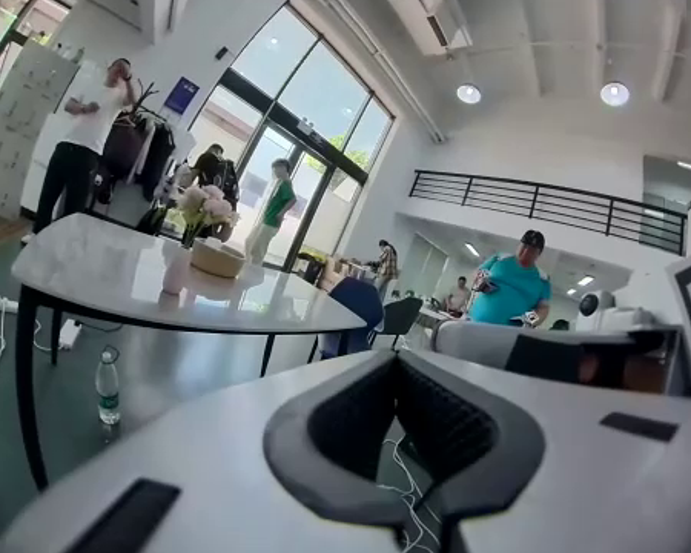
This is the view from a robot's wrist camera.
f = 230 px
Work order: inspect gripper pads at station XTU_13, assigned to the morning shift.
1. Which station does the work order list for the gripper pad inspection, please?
The work order lists station XTU_13.
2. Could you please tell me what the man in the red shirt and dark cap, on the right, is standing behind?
His shirt is blue, not red; a grey piece of furniture
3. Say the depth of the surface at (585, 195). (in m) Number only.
2.78
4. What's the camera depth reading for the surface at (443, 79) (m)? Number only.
4.18
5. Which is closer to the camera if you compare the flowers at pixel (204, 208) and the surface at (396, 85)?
flowers at pixel (204, 208)
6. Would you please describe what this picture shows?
A tilted wide-angle view of a bright, high-ceilinged room with white tables, several people, large windows and a black-railed balcony, with a dark gripper in the foreground.
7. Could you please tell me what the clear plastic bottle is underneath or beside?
On the floor by the white table
